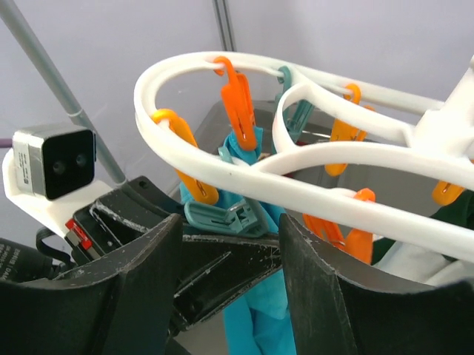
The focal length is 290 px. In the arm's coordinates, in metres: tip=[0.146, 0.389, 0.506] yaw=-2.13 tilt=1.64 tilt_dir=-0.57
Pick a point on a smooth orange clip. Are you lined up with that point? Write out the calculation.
Smooth orange clip: at (235, 92)
Where the gripper would land if lowered straight down: (229, 219)
Gap right in the image ≈ 0.007 m
Gap up in the image ≈ 0.094 m
Image right, in the arm's axes = (cos(yaw), sin(yaw)) = (cos(-2.13), sin(-2.13)) = (-0.531, -0.848)
Image up, in the arm's axes = (-sin(yaw), cos(yaw)) = (0.848, -0.531)
Move = gap right × image right + gap up × image up = 0.007 × (-0.531, -0.848) + 0.094 × (0.848, -0.531) = (0.076, -0.056) m
Target = tip + move = (0.146, 0.389) + (0.076, -0.056) = (0.222, 0.333) m
Length of the move = √(0.076² + (-0.056)²) = 0.094 m
Lined up (within 0.02 m)? 0.094 ≥ 0.02, so no
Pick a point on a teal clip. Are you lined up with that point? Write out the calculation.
Teal clip: at (244, 220)
Where the gripper would land if lowered straight down: (229, 219)
Gap right in the image ≈ 0.006 m
Gap up in the image ≈ 0.012 m
Image right, in the arm's axes = (cos(yaw), sin(yaw)) = (cos(-2.13), sin(-2.13)) = (-0.531, -0.848)
Image up, in the arm's axes = (-sin(yaw), cos(yaw)) = (0.848, -0.531)
Move = gap right × image right + gap up × image up = 0.006 × (-0.531, -0.848) + 0.012 × (0.848, -0.531) = (0.007, -0.011) m
Target = tip + move = (0.146, 0.389) + (0.007, -0.011) = (0.153, 0.378) m
Length of the move = √(0.007² + (-0.011)²) = 0.013 m
Lined up (within 0.02 m)? 0.013 < 0.02, so yes
